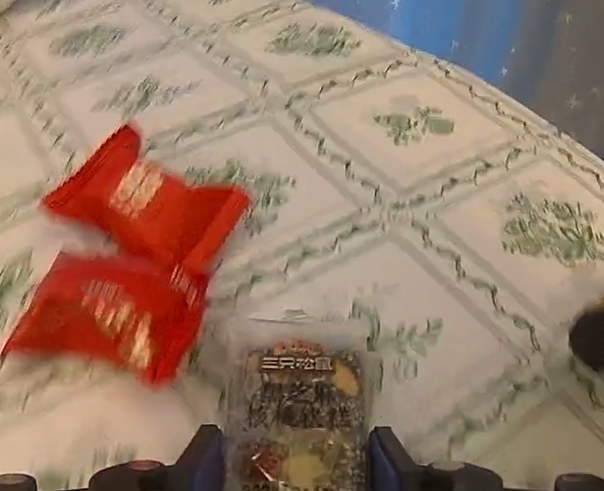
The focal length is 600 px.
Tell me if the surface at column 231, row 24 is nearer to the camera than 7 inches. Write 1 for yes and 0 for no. 0
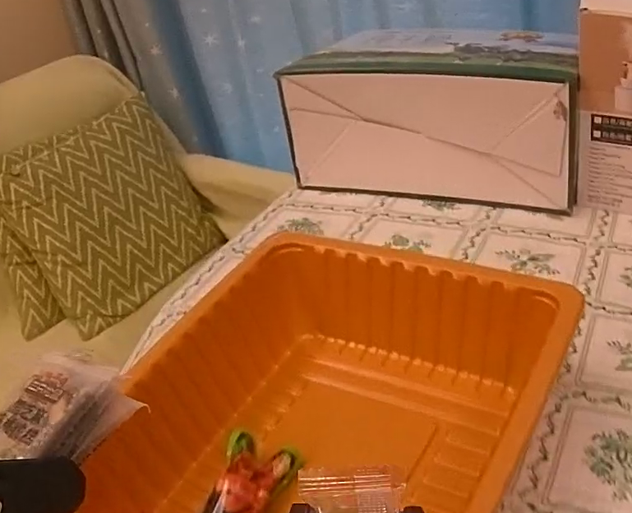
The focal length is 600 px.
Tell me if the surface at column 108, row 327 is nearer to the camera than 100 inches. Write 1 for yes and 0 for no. 1
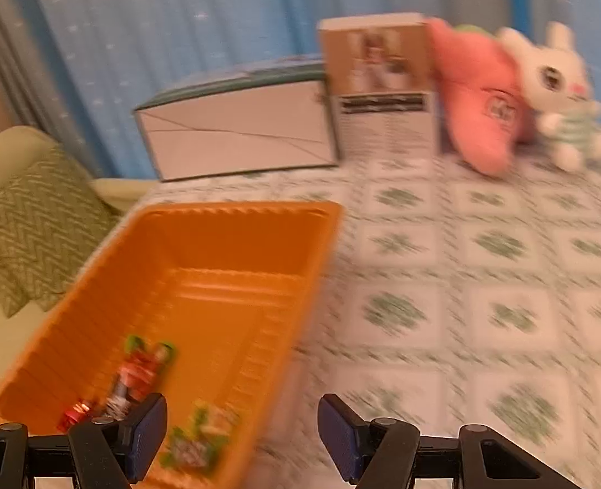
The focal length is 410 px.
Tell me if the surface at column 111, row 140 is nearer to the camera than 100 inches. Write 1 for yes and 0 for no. 1
